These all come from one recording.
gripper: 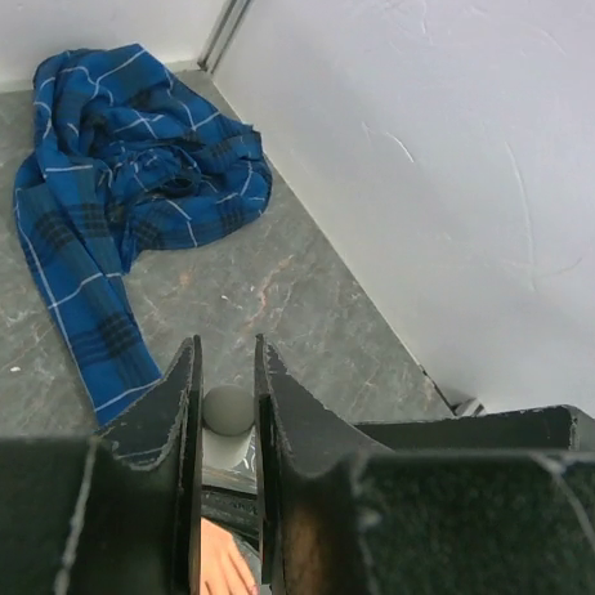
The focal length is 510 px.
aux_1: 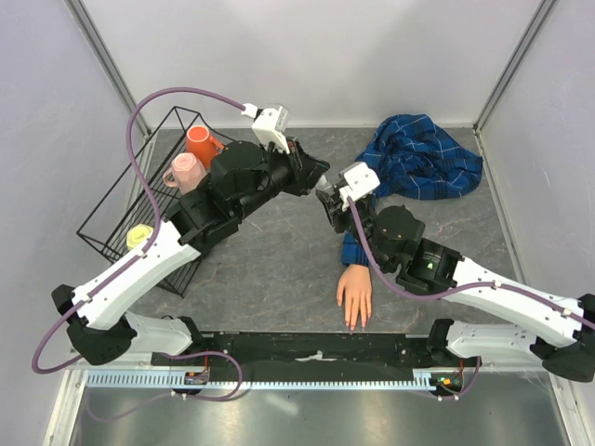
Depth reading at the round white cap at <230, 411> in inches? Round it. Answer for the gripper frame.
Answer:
6 inches
